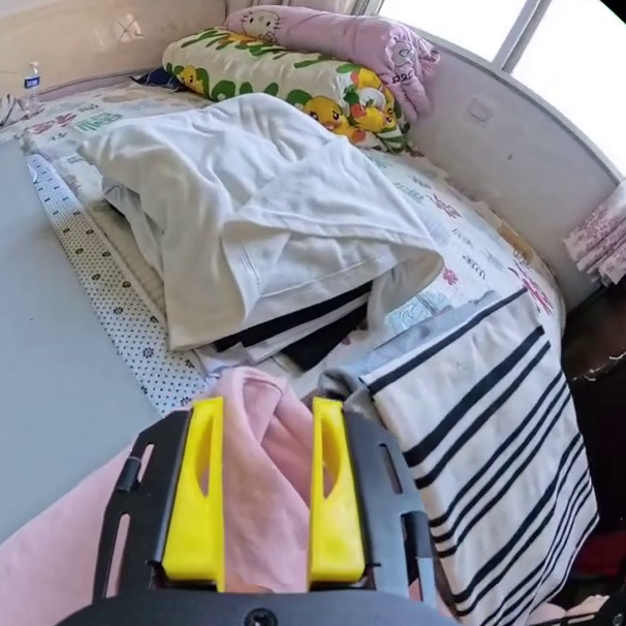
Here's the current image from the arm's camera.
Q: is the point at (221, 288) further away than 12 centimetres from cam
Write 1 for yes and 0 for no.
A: 1
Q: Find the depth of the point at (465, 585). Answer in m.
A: 0.178 metres.
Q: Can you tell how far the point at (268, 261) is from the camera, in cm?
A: Somewhere near 31.0 centimetres.
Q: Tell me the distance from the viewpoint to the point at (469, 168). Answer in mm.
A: 1300 millimetres, roughly.
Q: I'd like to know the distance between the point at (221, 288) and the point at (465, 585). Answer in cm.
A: 39.2 centimetres
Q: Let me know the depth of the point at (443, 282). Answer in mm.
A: It's 596 millimetres away.
